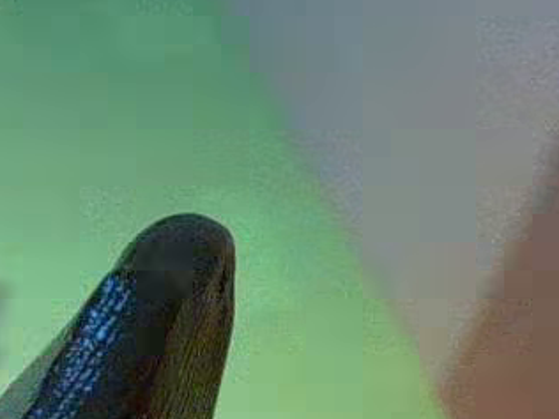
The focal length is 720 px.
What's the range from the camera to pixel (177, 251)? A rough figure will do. I'd estimate 8 centimeters.
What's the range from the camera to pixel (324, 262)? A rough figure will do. I'd estimate 40 centimeters.
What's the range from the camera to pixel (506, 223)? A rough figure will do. I'd estimate 28 centimeters.
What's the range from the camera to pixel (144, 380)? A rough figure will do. I'd estimate 7 centimeters.
